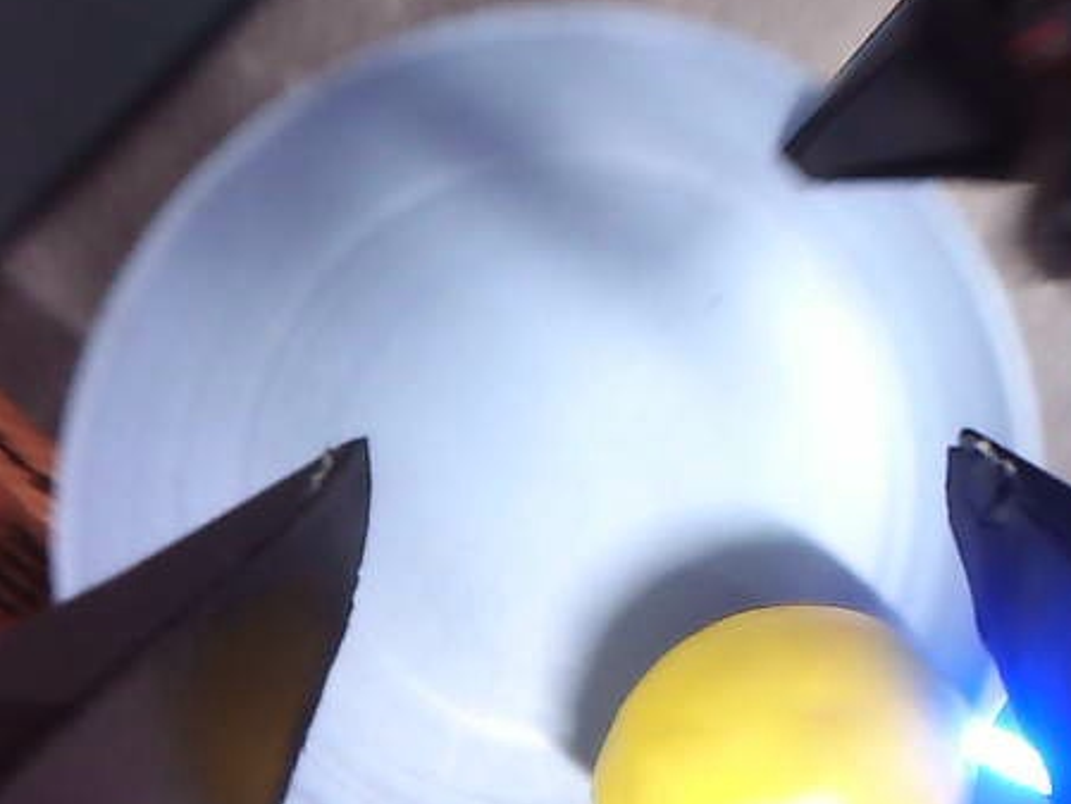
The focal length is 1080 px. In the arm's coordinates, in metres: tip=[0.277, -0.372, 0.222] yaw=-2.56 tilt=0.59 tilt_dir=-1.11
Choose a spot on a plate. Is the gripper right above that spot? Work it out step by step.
Plate: pixel (530, 299)
Going straight down, the gripper lands at: (612, 489)
Error right in the picture ~ -0.026 m
Error up in the picture ~ 0.058 m
Picture right, in the arm's axes = (cos(yaw), sin(yaw)) = (cos(-2.56), sin(-2.56)) = (-0.836, -0.549)
Picture up, in the arm's axes = (-sin(yaw), cos(yaw)) = (0.549, -0.836)
Move = error right * picture right + error up * picture up = -0.026 * (-0.836, -0.549) + 0.058 * (0.549, -0.836) = (0.054, -0.034) m
New position = tip + move = (0.277, -0.372) + (0.054, -0.034) = (0.331, -0.406) m
Length of the move = sqrt(0.054**2 + (-0.034)**2) = 0.064 m
Lined up (within 0.02 m)? 0.064 >= 0.02, so no
